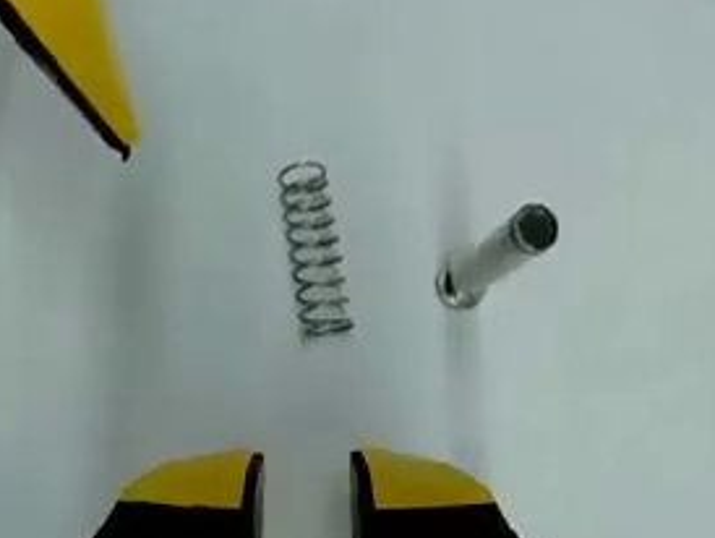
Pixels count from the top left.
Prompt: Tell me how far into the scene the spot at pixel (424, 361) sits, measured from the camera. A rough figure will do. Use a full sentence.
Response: The spot at pixel (424, 361) sits 166 millimeters from the camera.

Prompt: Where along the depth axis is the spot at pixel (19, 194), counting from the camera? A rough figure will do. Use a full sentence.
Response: The camera is separated from the spot at pixel (19, 194) by 160 millimeters.

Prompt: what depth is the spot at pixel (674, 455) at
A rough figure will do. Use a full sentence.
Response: The distance between the lens and the spot at pixel (674, 455) is 170 millimeters.

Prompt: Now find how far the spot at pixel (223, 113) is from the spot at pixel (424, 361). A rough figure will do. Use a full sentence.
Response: The straight-line distance between the spot at pixel (424, 361) and the spot at pixel (223, 113) is 105 millimeters.

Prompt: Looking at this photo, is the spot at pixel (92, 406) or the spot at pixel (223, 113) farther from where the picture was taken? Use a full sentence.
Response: When the spot at pixel (92, 406) and the spot at pixel (223, 113) are compared by camera distance, the farther is the spot at pixel (223, 113).

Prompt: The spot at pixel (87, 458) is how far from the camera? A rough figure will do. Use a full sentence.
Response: The spot at pixel (87, 458) sits 143 millimeters from the camera.

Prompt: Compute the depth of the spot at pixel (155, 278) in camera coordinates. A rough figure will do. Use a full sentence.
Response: Measured from the camera, the spot at pixel (155, 278) is 161 millimeters away.

